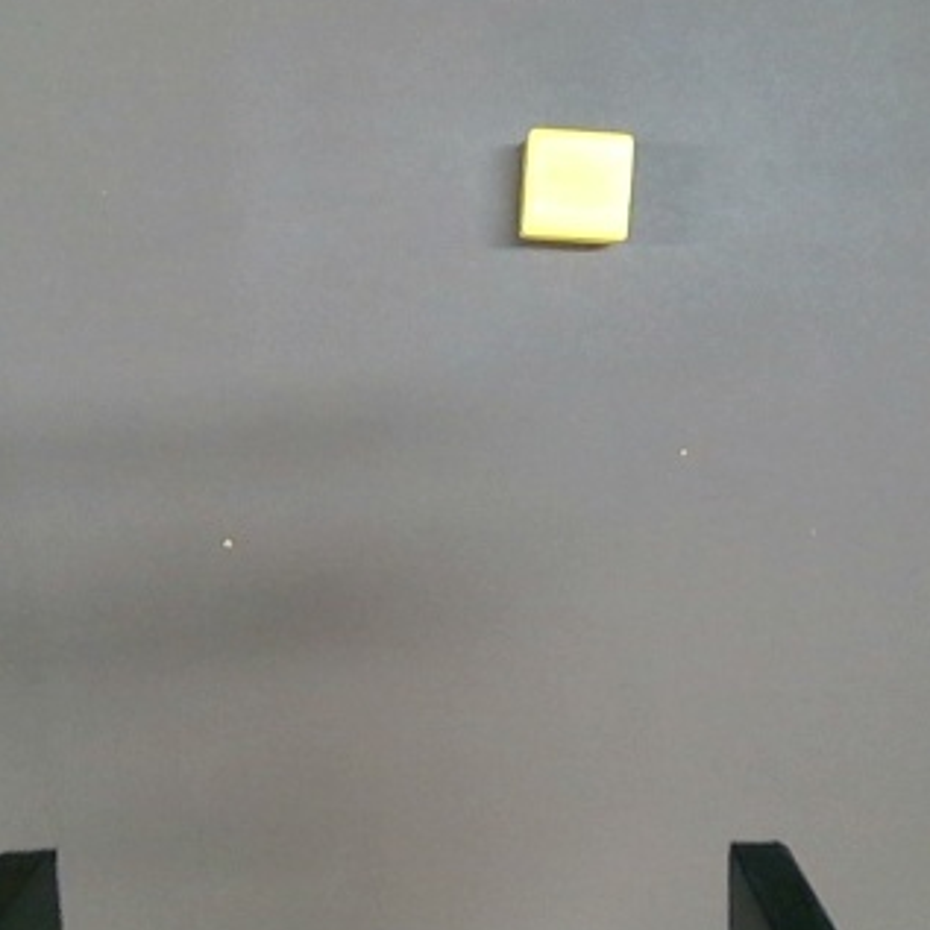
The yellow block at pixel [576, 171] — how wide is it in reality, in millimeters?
50mm
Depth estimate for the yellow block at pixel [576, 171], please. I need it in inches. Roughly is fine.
21in
